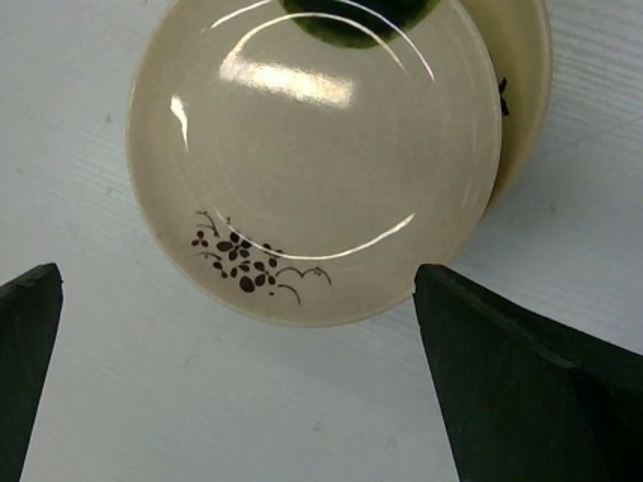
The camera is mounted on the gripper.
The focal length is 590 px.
The forward distance from the fingertips along the approach axis to the cream plate seen at x=313, y=116 is 10.2 cm.
The horizontal offset in the image from the tool tip to the cream plate seen at x=313, y=116 is 3.2 cm right.
